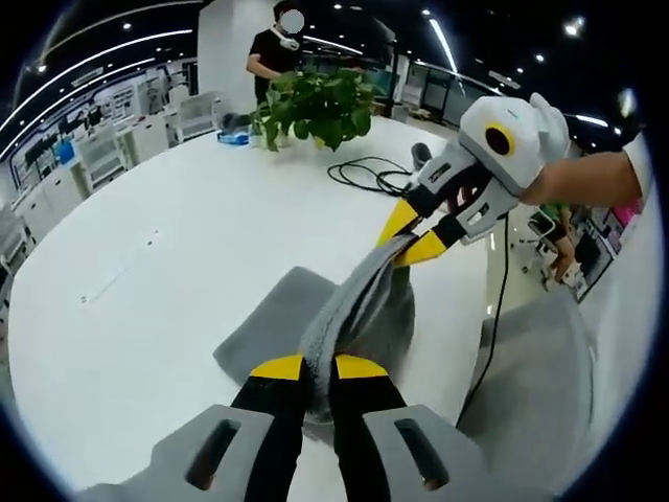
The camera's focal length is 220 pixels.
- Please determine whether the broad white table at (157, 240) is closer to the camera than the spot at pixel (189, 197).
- Yes
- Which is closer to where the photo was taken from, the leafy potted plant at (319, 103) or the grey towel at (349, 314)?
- The grey towel is in front.
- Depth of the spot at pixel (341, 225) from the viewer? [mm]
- About 429 mm from the camera.
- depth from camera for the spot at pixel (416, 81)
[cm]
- About 466 cm from the camera.
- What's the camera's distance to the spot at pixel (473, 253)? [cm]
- That's 42 cm.
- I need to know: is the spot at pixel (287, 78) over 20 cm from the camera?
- Yes
